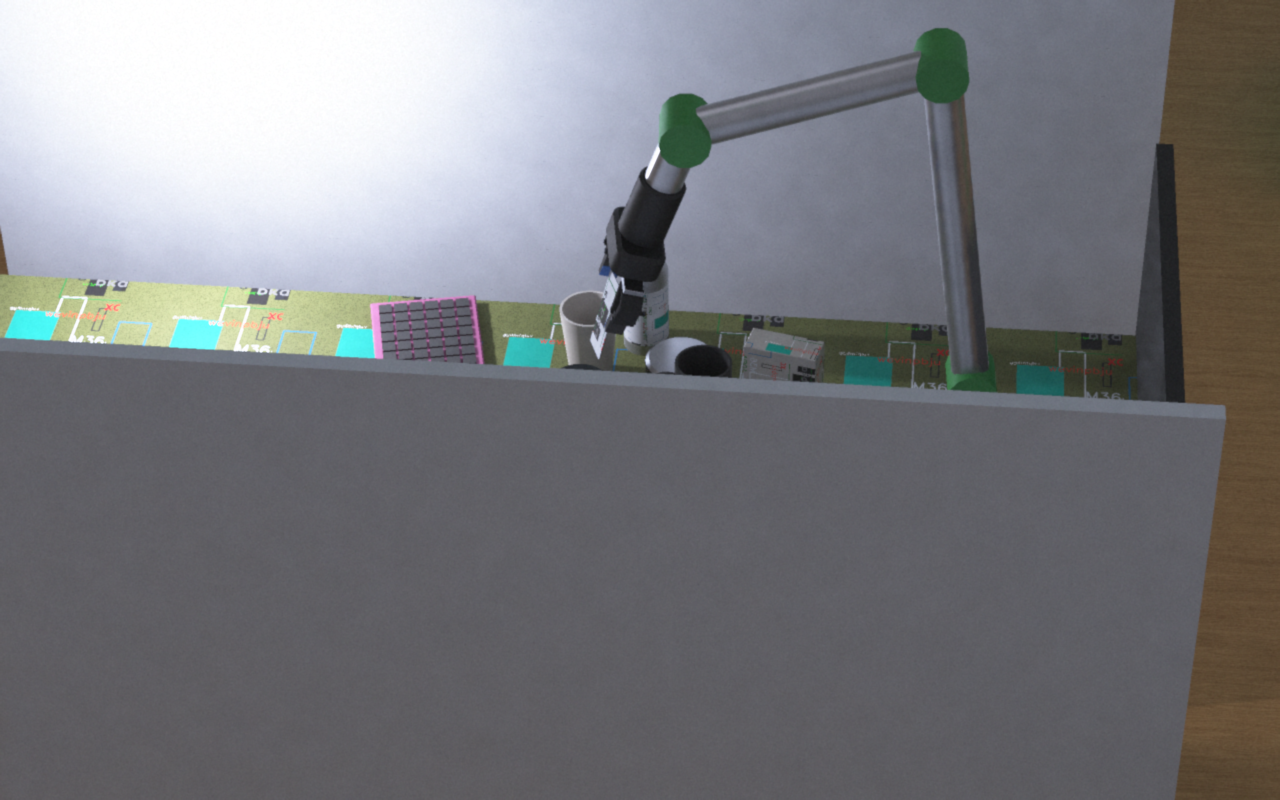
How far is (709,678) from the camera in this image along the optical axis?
3.127 m

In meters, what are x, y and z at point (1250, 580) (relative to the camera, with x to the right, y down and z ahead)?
(0.921, 0.272, 4.762)

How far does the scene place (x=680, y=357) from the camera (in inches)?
143.37

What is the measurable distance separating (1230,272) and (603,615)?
8.318 ft

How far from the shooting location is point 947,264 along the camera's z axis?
3.341 meters

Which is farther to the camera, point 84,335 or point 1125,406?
point 84,335

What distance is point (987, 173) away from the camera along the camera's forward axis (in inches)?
156.27

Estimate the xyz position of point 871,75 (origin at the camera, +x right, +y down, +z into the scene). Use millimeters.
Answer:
(234, -328, 3193)

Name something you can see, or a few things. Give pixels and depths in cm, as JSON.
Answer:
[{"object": "card", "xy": [604, 314], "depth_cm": 341.8}]

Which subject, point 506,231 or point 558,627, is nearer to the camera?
point 558,627

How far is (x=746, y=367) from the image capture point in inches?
140.98

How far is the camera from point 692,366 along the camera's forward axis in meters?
3.666

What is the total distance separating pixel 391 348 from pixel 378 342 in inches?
0.92

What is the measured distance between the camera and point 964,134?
3241 millimetres

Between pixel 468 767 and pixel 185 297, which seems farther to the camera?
pixel 185 297

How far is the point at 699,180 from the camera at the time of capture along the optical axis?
13.196ft

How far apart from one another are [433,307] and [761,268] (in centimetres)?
47.4

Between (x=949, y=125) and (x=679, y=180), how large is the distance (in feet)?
0.929
